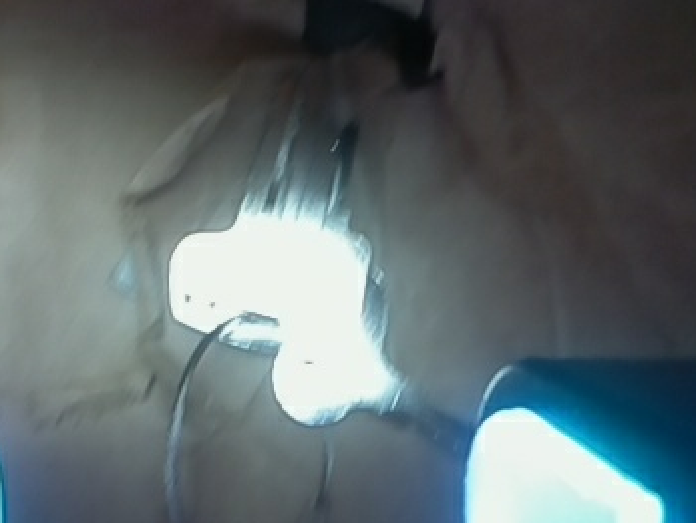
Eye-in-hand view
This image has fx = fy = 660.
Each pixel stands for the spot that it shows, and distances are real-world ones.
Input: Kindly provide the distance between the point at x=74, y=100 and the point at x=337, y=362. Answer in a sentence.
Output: The distance of the point at x=74, y=100 from the point at x=337, y=362 is about 3.0 inches.
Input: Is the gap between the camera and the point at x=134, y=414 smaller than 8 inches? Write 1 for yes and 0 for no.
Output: 1
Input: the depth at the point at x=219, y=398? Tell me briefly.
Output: The point at x=219, y=398 is at a depth of 5.2 inches.
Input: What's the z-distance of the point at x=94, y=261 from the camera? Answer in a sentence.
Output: The camera sees the point at x=94, y=261 at a depth of 5.0 inches.
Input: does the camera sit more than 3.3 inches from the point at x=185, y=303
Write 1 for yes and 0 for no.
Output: 1
